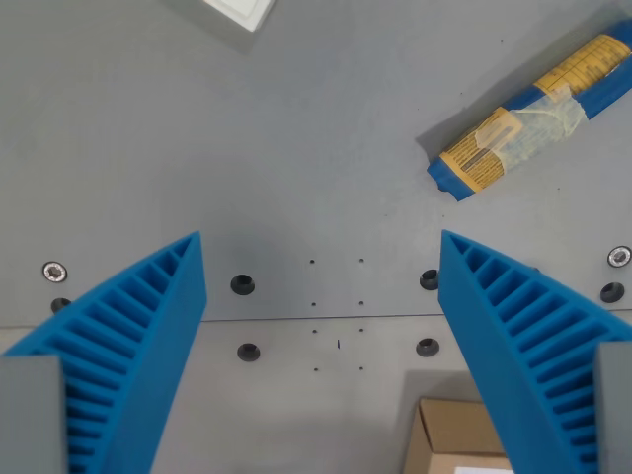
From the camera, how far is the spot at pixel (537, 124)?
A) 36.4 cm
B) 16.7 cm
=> A
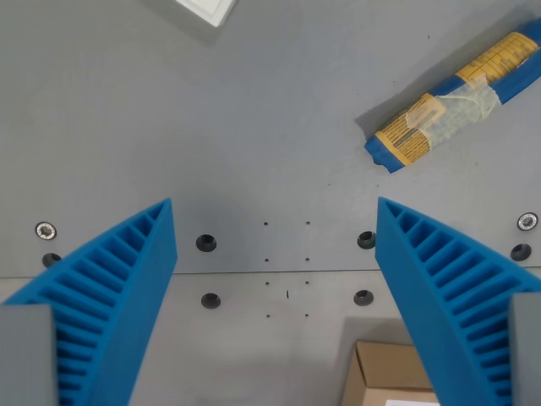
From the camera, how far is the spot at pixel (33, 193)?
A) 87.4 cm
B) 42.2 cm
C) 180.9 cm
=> B
